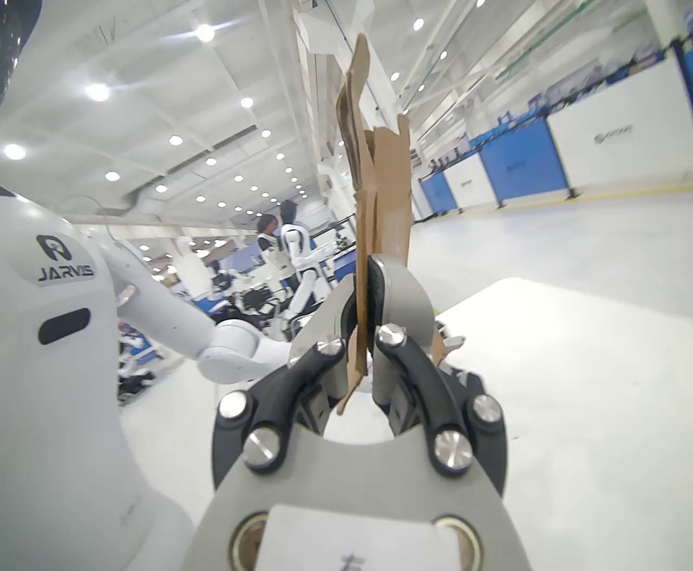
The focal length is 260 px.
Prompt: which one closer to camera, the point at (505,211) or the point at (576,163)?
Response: the point at (576,163)

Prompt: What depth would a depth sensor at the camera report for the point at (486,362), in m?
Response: 0.58 m

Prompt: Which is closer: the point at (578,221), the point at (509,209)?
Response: the point at (578,221)

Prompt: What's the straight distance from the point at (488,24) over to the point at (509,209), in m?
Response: 3.29 m

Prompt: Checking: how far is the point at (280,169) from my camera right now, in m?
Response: 7.11 m

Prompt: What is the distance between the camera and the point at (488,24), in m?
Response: 4.26 m

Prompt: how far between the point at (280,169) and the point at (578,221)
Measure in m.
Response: 6.65 m

